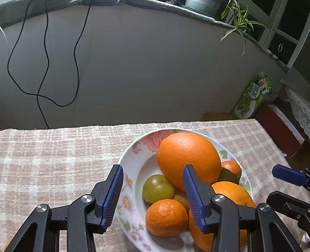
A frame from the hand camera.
How far apart, point to point, are the flowered plate at column 128, row 162 and the surface at column 186, row 210 (mm)? Reply in plain English. Just about 79 millimetres.
Find the depth of the small tangerine at column 166, row 218. In mm, please. Reply in plain English. 116 millimetres.
Say the depth of the flowered plate at column 128, row 162. In mm, please. Reply in plain English. Roughly 166 millimetres.
Is the checked tablecloth at column 27, row 162 nearer the camera than the surface at column 123, row 244, or is it the reverse? Reply in plain English. Going with the surface at column 123, row 244.
What depth does the camera see the green plum at column 157, row 188 at (mm)? Reply in plain English. Estimated at 149 millimetres.
Say the depth of the big orange at column 188, row 160. In mm, please. Reply in plain English. Roughly 149 millimetres.
